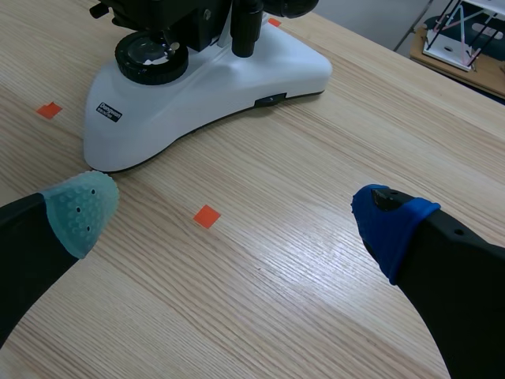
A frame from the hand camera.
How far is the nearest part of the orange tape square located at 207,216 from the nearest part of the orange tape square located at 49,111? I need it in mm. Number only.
196
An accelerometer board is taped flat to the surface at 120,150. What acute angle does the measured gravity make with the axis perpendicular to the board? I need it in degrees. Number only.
68
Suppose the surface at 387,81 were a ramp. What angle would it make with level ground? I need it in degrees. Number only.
0
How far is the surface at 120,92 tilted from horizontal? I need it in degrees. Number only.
27
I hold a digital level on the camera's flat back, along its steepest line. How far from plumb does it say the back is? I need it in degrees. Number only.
60
